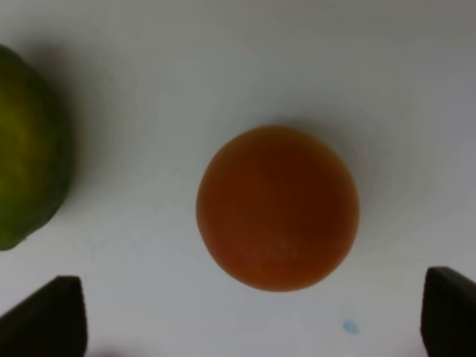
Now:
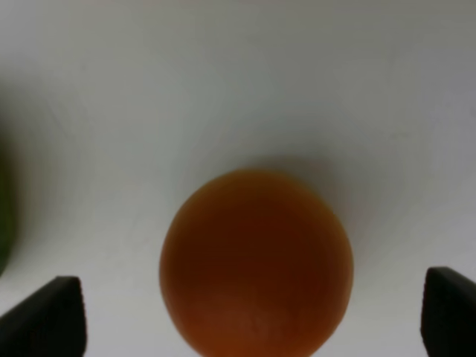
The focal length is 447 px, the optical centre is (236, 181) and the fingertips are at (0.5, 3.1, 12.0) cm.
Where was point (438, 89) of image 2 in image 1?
[436, 71]
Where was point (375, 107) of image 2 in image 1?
[380, 82]
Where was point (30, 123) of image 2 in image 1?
[89, 80]
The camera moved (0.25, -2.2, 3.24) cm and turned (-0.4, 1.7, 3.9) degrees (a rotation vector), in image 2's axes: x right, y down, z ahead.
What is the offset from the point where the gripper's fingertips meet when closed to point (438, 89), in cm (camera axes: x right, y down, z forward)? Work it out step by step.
In image 1: (436, 71)
Lens distortion: small
With the camera's turn undone = (436, 71) rotated by (0.4, -1.7, -3.9) degrees = (413, 56)
Parallax in y = 56 - 89 = -33 px
Pixels from centre = 56 - 181 = -125 px
Depth = (focal length * move down - pixels from centre * move ahead) / parallax = (447 * (-2.2) - (-125) * 3.24) / (-33) = (-983.4 - (-405)) / (-33) = -578.4 / (-33) = 17.5 cm
Right of the camera = (x - centre x) * depth / focal length = (438 - 236) * 17.5 / 447 = 7.9 cm
Down from the camera = (y - centre y) * depth / focal length = (89 - 181) * 17.5 / 447 = -3.6 cm
Offset = (right, down, depth) - fingertips = (7.9, -3.6, 17.5) - (0.5, 3.1, 12.0) = (7.4, -6.7, 5.5) cm
Between the fingers? no
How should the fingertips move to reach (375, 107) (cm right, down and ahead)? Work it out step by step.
In image 1: (380, 82)
Lens distortion: small
With the camera's turn undone = (380, 82) rotated by (0.4, -1.7, -3.9) degrees = (359, 71)
Parallax in y = 71 - 107 = -36 px
Pixels from centre = 71 - 181 = -110 px
Depth = (focal length * move down - pixels from centre * move ahead) / parallax = (447 * (-2.2) - (-110) * 3.24) / (-36) = (-983.4 - (-356.4)) / (-36) = -627 / (-36) = 17.4 cm
Right of the camera = (x - centre x) * depth / focal length = (375 - 236) * 17.4 / 447 = 5.4 cm
Down from the camera = (y - centre y) * depth / focal length = (107 - 181) * 17.4 / 447 = -2.9 cm
Offset = (right, down, depth) - fingertips = (5.4, -2.9, 17.4) - (0.5, 3.1, 12.0) = (4.9, -6.0, 5.4) cm
Between the fingers? no
